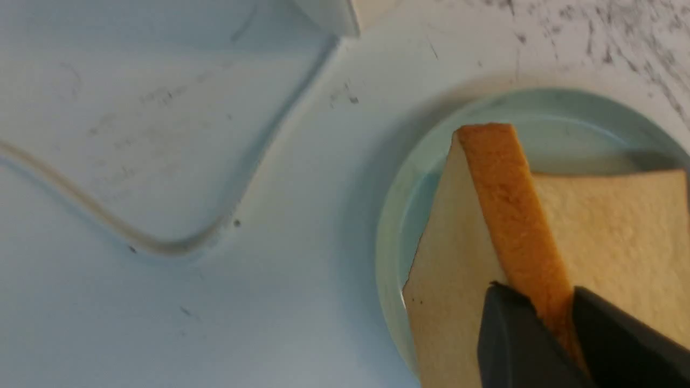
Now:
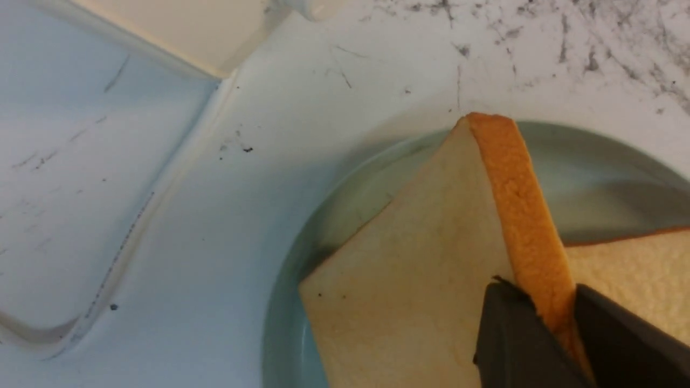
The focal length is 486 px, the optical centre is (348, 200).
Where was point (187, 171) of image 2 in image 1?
[303, 111]
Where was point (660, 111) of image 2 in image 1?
[650, 94]
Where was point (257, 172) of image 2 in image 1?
[362, 116]
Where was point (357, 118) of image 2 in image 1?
[441, 81]
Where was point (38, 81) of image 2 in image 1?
[168, 27]
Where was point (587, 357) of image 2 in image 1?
on the gripper
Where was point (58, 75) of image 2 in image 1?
[188, 25]
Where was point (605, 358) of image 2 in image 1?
on the gripper
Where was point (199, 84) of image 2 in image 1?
[316, 44]
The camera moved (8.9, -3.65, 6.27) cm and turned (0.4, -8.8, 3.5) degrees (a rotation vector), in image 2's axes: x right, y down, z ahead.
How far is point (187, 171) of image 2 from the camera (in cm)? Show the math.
In image 1: (303, 111)
Lens distortion: small
Without the rotation = (303, 111) rotated by (-0.4, 8.8, -3.5) degrees = (373, 115)
Disparity in x = 373 - 187 = 186 px
Pixels from centre = 373 - 348 = 25 px
Depth = (focal length · move right - pixels from centre · move ahead) / disparity = (486 · 8.9 - 25 · 6.27) / 186 = (4325.4 - 156.75) / 186 = 4168.65 / 186 = 22.4 cm
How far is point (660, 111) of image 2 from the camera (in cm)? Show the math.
In image 1: (650, 94)
Lens distortion: small
Without the rotation = (650, 94) rotated by (-0.4, 8.8, -3.5) degrees = (756, 62)
Disparity in x = 756 - 660 = 96 px
Pixels from centre = 756 - 348 = 408 px
Depth = (focal length · move right - pixels from centre · move ahead) / disparity = (486 · 8.9 - 408 · 6.27) / 96 = (4325.4 - 2558.16) / 96 = 1767.24 / 96 = 18.4 cm
